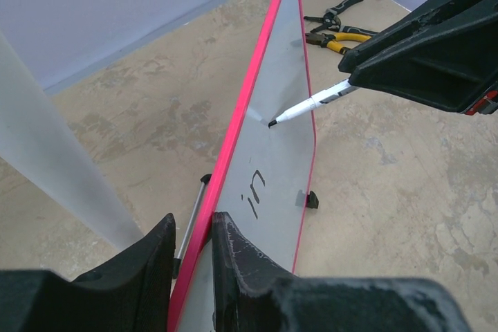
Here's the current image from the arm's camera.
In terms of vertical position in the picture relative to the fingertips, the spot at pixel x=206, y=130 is further up.
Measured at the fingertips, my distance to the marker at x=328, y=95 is 0.12 meters.
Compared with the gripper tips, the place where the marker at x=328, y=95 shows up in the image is higher.
